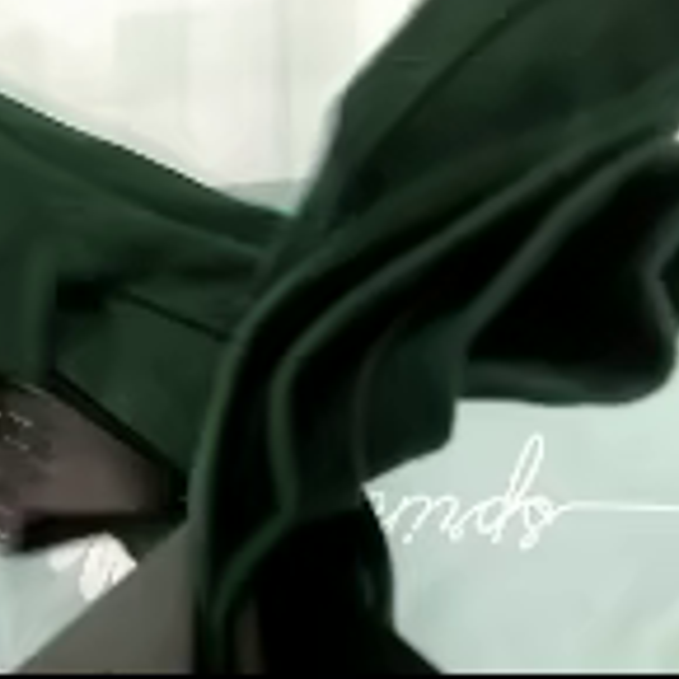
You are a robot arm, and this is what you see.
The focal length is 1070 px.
Would you say the spot at pixel 245,217 sits under 0.3 m away from the camera?
a. Yes b. No
b

Please give distance of the spot at pixel 503,414 from the spot at pixel 592,470.
a. 0.040 m b. 0.155 m c. 0.078 m
a

From this vantage point, how far off is the spot at pixel 241,81?
a. 0.473 m b. 0.325 m c. 0.688 m d. 1.001 m
a

Now find how far the spot at pixel 264,16 is from the spot at pixel 245,2.
0.011 m

I'd like the distance from the camera to the spot at pixel 245,2.
a. 0.250 m b. 0.071 m c. 0.471 m d. 0.133 m
c

Distance between the spot at pixel 241,81 and the spot at pixel 245,217 please
a. 0.018 m b. 0.041 m c. 0.061 m d. 0.027 m
c

